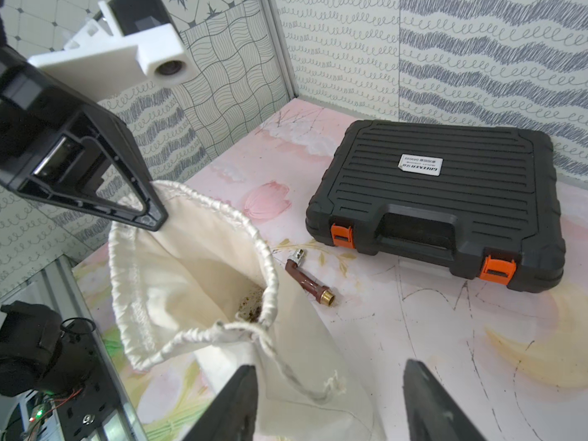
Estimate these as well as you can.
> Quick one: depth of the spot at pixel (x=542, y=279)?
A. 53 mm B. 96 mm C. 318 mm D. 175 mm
C
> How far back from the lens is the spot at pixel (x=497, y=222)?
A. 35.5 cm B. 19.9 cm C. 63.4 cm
A
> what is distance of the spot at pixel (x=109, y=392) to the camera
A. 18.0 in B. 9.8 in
A
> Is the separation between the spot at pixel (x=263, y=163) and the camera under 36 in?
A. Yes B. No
A
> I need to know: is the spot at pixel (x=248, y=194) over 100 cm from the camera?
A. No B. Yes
A
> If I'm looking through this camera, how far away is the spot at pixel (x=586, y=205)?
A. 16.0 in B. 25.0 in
A
